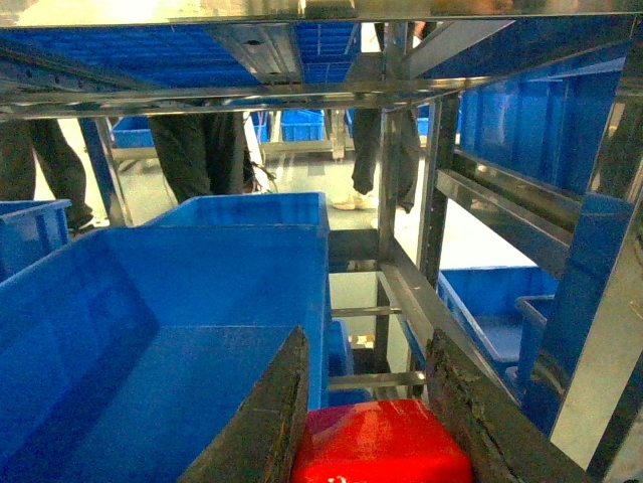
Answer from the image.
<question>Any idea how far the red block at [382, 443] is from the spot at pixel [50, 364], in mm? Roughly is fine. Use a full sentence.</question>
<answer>In the real scene, the red block at [382, 443] and the spot at pixel [50, 364] are separated by 511 millimetres, point to point.</answer>
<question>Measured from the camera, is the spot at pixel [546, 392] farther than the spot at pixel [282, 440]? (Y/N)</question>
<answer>Y</answer>
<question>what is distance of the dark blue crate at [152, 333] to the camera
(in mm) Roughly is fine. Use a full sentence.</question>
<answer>The camera is separated from the dark blue crate at [152, 333] by 610 millimetres.</answer>
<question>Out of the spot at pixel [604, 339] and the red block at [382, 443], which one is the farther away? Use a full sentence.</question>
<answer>Between the spot at pixel [604, 339] and the red block at [382, 443], the one lying at greater depth is the spot at pixel [604, 339].</answer>
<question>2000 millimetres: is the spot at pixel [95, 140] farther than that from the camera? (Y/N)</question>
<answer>N</answer>
